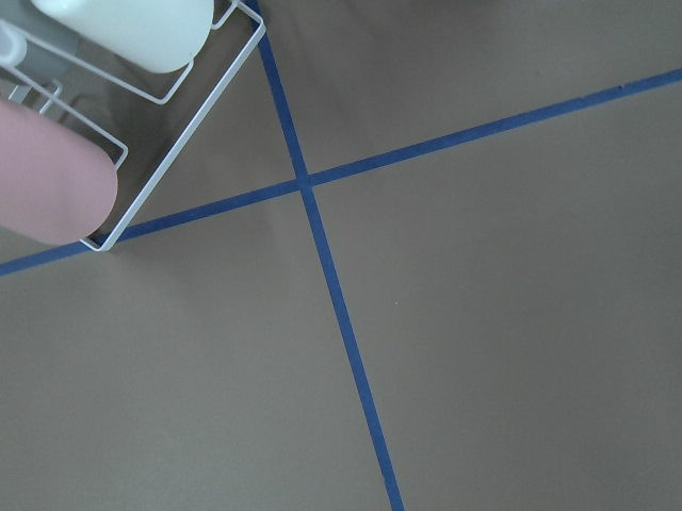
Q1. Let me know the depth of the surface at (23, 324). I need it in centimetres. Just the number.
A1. 41.0

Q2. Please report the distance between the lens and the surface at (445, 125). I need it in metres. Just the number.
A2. 0.401

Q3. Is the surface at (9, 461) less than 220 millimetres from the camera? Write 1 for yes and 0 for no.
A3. 0

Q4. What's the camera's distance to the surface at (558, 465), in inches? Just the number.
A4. 16.0

